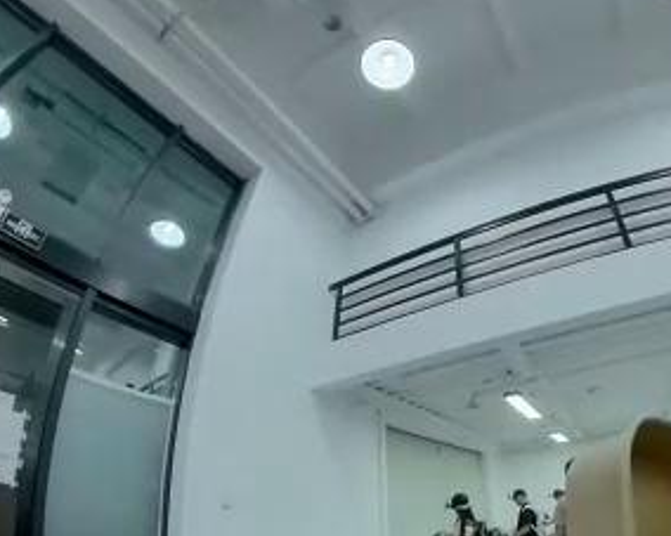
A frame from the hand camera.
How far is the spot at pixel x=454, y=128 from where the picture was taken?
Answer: about 13.1 ft
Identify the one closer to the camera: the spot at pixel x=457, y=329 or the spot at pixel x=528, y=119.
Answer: the spot at pixel x=457, y=329
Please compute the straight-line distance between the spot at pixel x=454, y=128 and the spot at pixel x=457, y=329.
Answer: about 8.2 ft
